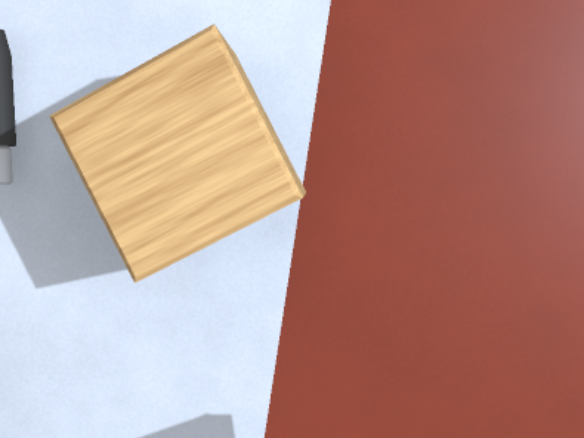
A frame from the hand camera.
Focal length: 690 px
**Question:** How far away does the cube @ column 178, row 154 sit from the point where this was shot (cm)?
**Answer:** Roughly 15.0 centimeters.

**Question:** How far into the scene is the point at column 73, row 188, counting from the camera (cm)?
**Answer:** Roughly 19.4 centimeters.

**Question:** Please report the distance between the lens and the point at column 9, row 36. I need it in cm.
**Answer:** Roughly 19.2 centimeters.

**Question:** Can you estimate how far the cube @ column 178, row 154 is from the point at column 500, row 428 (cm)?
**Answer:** Roughly 11.7 centimeters.

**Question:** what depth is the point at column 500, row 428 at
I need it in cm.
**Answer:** Roughly 19.5 centimeters.

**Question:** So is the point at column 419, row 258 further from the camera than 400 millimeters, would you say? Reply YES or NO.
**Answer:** NO.

